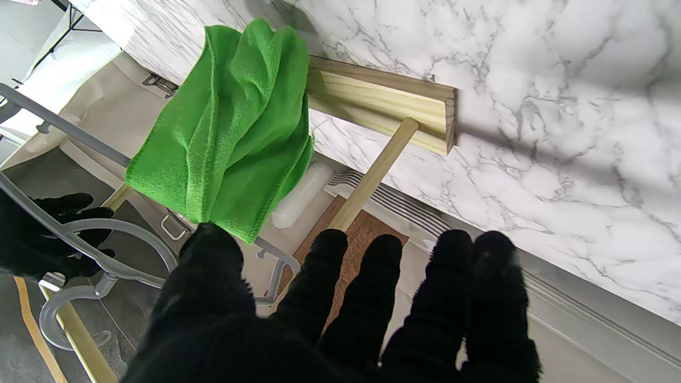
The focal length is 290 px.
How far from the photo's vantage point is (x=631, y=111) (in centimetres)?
15.9

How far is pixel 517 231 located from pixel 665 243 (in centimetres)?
14.6

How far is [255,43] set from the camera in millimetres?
253

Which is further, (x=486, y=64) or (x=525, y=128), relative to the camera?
(x=525, y=128)

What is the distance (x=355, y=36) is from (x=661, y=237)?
0.297 m

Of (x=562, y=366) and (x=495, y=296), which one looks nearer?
(x=495, y=296)

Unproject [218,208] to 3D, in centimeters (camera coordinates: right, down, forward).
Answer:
(-11.7, 0.5, 29.4)

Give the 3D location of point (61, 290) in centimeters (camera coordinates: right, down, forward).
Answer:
(-27.0, 8.6, 28.3)

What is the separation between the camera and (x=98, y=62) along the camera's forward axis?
84.6cm

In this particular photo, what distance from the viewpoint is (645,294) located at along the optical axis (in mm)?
320

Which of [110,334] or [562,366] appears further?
[110,334]

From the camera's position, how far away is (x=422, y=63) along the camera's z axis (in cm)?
22.1

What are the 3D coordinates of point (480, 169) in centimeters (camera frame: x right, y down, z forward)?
(15.1, -3.5, 30.0)

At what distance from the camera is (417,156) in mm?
355

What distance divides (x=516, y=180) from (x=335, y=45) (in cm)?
21.4

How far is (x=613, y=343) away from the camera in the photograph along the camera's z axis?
0.391m

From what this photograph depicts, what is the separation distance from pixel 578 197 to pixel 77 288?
0.478 meters

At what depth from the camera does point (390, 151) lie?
26.3 centimetres

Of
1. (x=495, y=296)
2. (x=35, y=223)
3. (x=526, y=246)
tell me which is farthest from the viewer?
(x=526, y=246)

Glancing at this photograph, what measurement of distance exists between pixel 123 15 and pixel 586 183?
0.785 m

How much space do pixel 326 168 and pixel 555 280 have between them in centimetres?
43.1

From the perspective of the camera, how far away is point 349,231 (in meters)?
0.537

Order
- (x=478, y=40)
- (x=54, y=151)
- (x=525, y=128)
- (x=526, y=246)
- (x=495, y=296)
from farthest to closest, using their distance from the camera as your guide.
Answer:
(x=54, y=151) > (x=526, y=246) > (x=525, y=128) > (x=478, y=40) > (x=495, y=296)
